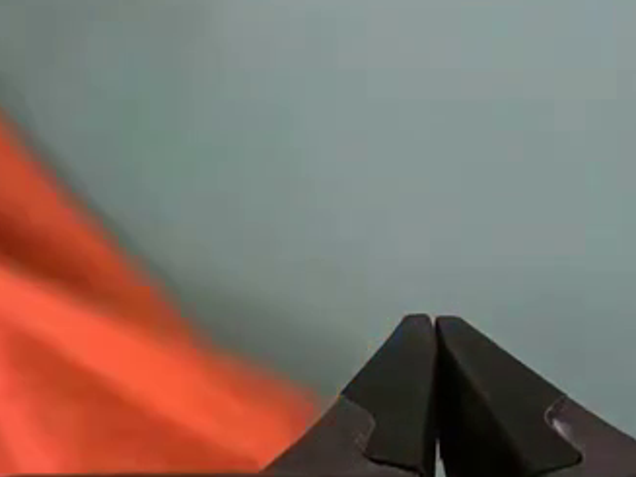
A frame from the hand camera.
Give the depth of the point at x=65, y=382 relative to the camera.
Approx. 19.5 cm.
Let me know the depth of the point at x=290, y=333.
Approx. 17.1 cm.
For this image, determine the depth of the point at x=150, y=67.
Approx. 20.7 cm.
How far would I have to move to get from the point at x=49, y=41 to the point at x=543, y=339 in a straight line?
Approx. 19.1 cm.
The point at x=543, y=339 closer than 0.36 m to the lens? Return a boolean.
True
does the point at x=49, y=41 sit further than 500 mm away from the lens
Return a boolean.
False
